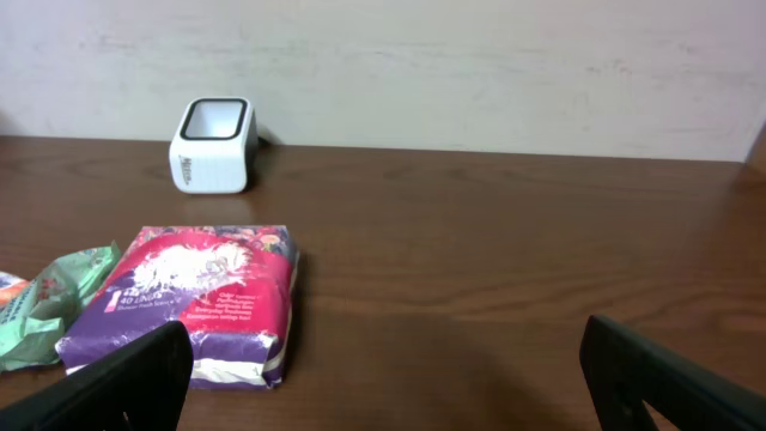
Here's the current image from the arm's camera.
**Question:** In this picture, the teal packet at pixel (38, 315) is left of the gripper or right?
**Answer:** Left.

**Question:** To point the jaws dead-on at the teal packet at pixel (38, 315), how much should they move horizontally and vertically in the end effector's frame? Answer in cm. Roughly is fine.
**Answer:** 22 cm to the left, then 9 cm down.

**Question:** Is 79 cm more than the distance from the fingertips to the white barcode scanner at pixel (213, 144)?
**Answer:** Yes.

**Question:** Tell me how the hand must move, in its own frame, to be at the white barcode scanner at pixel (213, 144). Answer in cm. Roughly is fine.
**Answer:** 20 cm to the left, then 4 cm down, then 37 cm forward.

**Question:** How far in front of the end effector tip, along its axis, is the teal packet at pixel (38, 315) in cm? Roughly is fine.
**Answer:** Approx. 13 cm.

